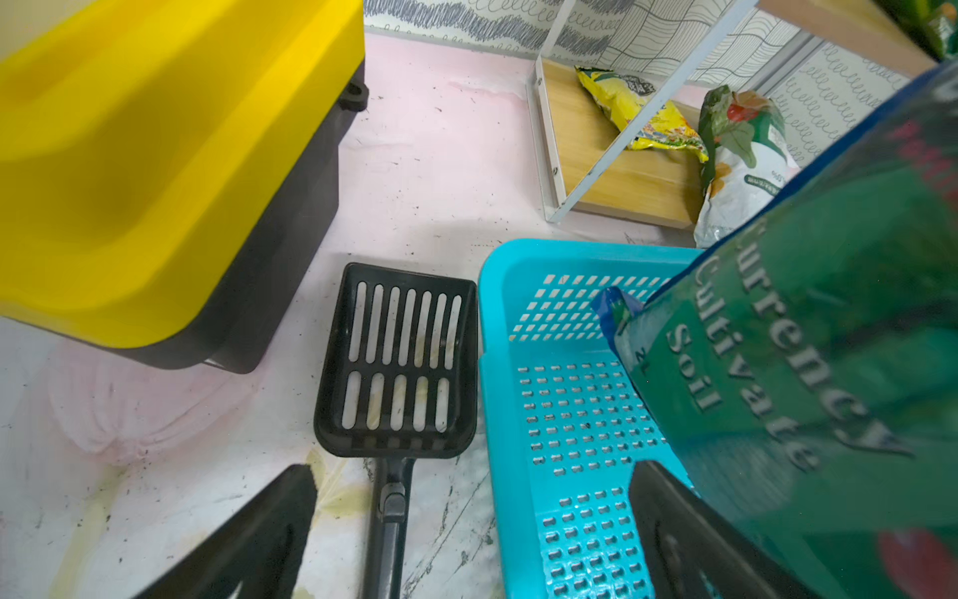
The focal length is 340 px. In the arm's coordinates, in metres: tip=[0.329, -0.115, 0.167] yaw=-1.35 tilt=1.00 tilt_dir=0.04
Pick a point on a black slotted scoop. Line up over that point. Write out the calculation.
Black slotted scoop: at (397, 385)
Where the gripper would land: (414, 486)
Gap right in the picture: about -0.017 m
Gap up in the picture: about 0.060 m
Picture right, in the arm's axes = (cos(yaw), sin(yaw)) = (cos(-1.35), sin(-1.35)) = (0.219, -0.976)
Picture up, in the arm's axes = (-sin(yaw), cos(yaw)) = (0.976, 0.219)
Move = gap right * picture right + gap up * picture up = -0.017 * (0.219, -0.976) + 0.060 * (0.976, 0.219) = (0.055, 0.030) m
Goal = tip + move = (0.329, -0.115) + (0.055, 0.030) = (0.384, -0.085) m
Length of the move = sqrt(0.055^2 + 0.030^2) = 0.063 m
Lined up already (within 0.02 m)? 0.063 >= 0.02, so no
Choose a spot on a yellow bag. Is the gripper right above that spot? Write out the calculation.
Yellow bag: at (620, 92)
Where the gripper would land: (414, 486)
Gap right in the picture: about 0.182 m
Gap up in the picture: about 0.349 m
Picture right, in the arm's axes = (cos(yaw), sin(yaw)) = (cos(-1.35), sin(-1.35)) = (0.219, -0.976)
Picture up, in the arm's axes = (-sin(yaw), cos(yaw)) = (0.976, 0.219)
Move = gap right * picture right + gap up * picture up = 0.182 * (0.219, -0.976) + 0.349 * (0.976, 0.219) = (0.380, -0.101) m
Goal = tip + move = (0.329, -0.115) + (0.380, -0.101) = (0.709, -0.216) m
Length of the move = sqrt(0.380^2 + (-0.101)^2) = 0.393 m
Lined up (within 0.02 m)? 0.393 >= 0.02, so no
